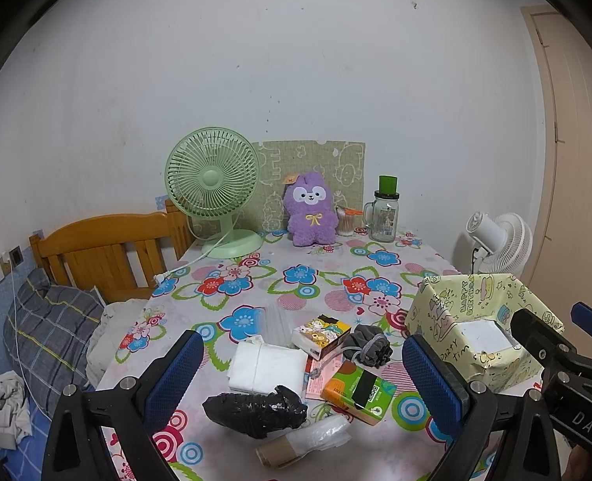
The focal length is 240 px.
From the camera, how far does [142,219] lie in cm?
68.6

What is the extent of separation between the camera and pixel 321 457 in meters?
0.165

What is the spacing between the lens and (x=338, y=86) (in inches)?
24.86

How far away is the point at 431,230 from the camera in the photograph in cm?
82.4

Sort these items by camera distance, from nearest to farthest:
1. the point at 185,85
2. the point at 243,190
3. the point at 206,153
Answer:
the point at 206,153 → the point at 243,190 → the point at 185,85

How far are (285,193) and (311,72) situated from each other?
399 mm

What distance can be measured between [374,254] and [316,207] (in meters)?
0.198

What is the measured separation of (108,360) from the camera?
1.171 ft

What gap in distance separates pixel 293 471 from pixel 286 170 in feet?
2.359

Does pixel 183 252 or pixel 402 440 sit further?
pixel 183 252

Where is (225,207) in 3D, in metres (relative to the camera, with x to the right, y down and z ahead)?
(-0.162, -0.078, 0.534)

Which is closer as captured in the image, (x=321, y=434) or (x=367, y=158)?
(x=321, y=434)

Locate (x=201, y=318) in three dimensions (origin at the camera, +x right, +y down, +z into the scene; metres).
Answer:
(-0.164, 0.131, 0.380)

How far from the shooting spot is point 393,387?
21.8 cm

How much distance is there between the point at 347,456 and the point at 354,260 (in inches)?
17.64

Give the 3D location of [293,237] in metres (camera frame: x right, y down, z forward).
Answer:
(-0.006, -0.009, 0.665)

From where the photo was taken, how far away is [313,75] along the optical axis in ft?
2.011

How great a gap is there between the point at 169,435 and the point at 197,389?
0.252 feet

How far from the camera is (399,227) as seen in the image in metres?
0.792

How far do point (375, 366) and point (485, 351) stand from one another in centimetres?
18.3

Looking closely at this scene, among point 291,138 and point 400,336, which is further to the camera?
point 291,138

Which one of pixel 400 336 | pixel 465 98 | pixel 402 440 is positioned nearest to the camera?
pixel 402 440

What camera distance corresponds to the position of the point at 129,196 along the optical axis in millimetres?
688
